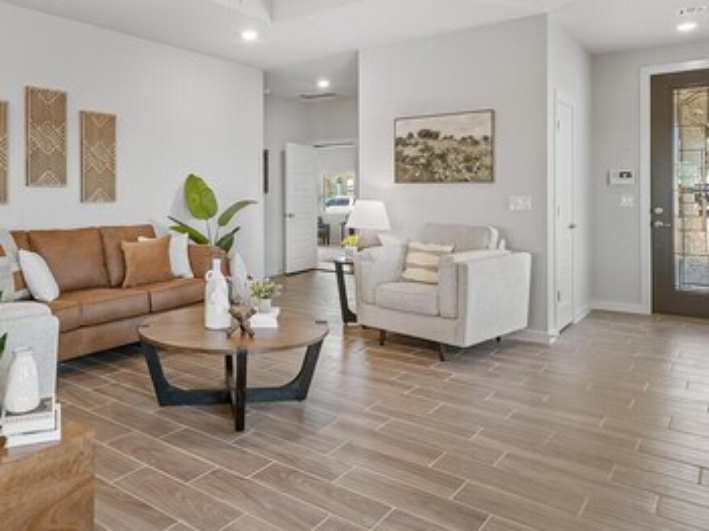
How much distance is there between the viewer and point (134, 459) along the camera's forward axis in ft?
9.07

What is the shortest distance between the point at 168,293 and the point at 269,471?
223cm

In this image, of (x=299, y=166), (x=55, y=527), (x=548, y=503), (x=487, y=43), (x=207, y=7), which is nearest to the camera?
(x=55, y=527)

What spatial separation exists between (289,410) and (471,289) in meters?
1.69

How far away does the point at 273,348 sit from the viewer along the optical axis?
3100mm

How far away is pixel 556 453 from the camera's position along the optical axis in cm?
315

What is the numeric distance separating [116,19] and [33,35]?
2.25 feet

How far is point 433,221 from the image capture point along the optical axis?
18.9ft

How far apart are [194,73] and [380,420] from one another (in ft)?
13.8

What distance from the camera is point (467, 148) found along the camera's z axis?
5.47 m

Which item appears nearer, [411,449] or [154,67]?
[411,449]

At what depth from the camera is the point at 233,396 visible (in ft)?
10.9

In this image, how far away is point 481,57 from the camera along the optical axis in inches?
210

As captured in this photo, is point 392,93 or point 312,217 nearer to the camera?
point 392,93

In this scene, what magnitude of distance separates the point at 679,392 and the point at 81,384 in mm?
3738

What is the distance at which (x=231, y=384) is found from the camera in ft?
11.6

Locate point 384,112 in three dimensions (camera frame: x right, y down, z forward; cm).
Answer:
(27, -152, 590)

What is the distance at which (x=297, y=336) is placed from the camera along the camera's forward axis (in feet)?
10.8

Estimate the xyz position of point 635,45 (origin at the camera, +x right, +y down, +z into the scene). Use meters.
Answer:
(2.75, -2.22, 6.31)

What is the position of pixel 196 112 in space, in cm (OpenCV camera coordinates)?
(-166, -162, 601)

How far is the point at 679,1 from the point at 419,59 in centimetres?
203

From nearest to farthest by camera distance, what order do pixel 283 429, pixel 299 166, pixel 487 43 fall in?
pixel 283 429, pixel 487 43, pixel 299 166
